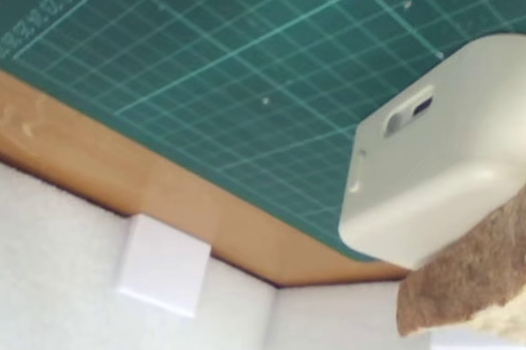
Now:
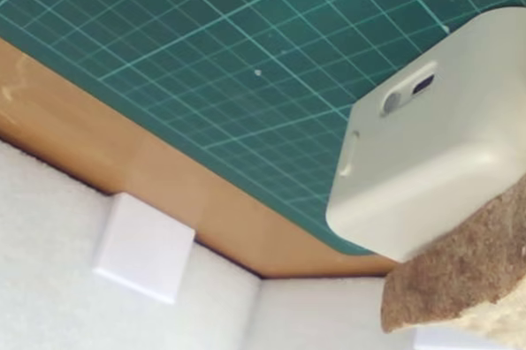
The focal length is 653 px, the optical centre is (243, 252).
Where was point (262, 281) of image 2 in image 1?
[278, 290]
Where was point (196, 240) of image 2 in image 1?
[213, 255]
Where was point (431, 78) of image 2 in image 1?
[430, 100]
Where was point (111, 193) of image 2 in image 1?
[129, 215]
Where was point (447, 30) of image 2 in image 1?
[442, 56]
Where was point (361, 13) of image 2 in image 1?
[359, 45]
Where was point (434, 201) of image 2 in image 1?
[439, 214]
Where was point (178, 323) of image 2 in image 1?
[199, 336]
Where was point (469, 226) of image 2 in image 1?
[475, 236]
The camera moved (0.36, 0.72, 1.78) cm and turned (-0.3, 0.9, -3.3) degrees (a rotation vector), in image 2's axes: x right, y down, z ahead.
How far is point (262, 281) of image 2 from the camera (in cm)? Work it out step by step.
In image 1: (278, 290)
Lens distortion: small
Without the rotation = (278, 290) rotated by (0.3, -0.9, 3.3) degrees = (266, 288)
Disparity in y = 288 - 281 = 7 px, too small to triangulate
Depth by eye ≈ 62.5 cm
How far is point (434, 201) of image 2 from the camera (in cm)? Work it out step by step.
In image 1: (439, 214)
Lens distortion: small
Without the rotation = (439, 214) rotated by (0.3, -0.9, 3.3) degrees = (430, 222)
Disparity in y = 222 - 201 = 21 px
Pixels from centre = 222 - 252 = -30 px
Depth = (focal length * move down - pixels from centre * move ahead) / disparity = (653 * 0.72 - (-30) * 1.78) / 21 = (470.16 - (-53.4)) / 21 = 523.56 / 21 = 24.9 cm
